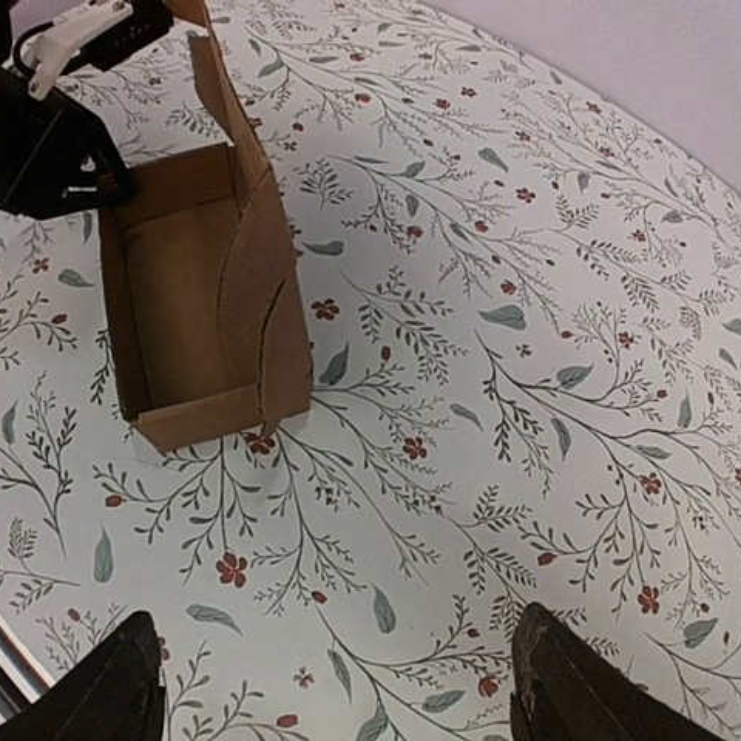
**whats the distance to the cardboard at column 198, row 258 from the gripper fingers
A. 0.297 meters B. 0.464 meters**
A

